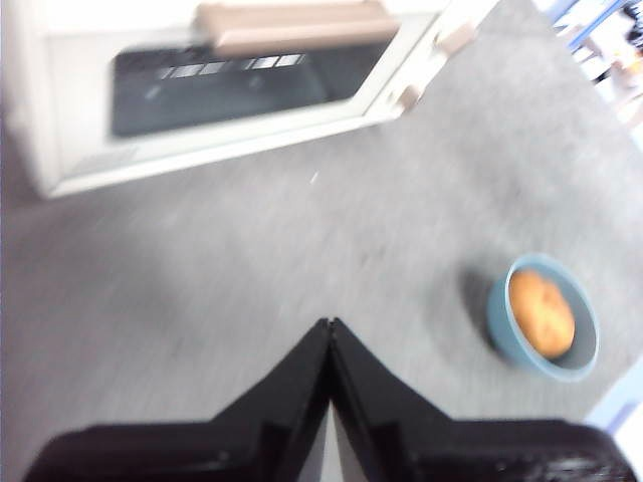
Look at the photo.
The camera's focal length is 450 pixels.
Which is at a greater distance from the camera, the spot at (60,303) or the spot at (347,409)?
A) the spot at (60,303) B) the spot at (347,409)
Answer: A
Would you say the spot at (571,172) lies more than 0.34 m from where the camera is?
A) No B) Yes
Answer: B
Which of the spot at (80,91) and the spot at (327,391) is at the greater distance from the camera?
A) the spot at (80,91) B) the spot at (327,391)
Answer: A
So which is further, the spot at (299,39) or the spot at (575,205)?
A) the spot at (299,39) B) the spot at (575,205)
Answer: B
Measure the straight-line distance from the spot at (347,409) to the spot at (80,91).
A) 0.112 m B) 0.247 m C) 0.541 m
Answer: B
